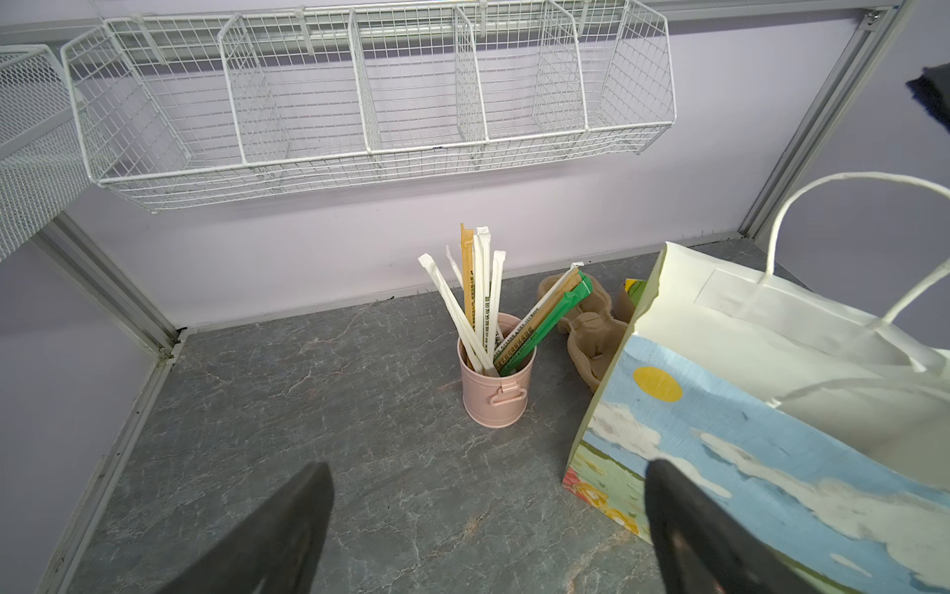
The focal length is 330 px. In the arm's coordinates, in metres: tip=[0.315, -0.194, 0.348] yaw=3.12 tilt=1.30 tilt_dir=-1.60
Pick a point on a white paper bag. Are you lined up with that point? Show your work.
White paper bag: pixel (823, 360)
Spot straight below the gripper: below the image
Offset right in the image ≈ 0.264 m
Offset up in the image ≈ 0.117 m
Image right, in the arm's axes = (cos(yaw), sin(yaw)) = (cos(3.12), sin(3.12)) = (-1.000, 0.022)
Image up, in the arm's axes = (-sin(yaw), cos(yaw)) = (-0.022, -1.000)
Move = offset right * image right + offset up * image up = 0.264 * (-1.000, 0.022) + 0.117 * (-0.022, -1.000) = (-0.267, -0.111) m
Target = tip + move = (0.315, -0.194) + (-0.267, -0.111) = (0.048, -0.305) m
Distance to move = sqrt((-0.267)^2 + (-0.111)^2) = 0.289 m
Lined up (within 0.02 m)? 0.289 >= 0.02, so no
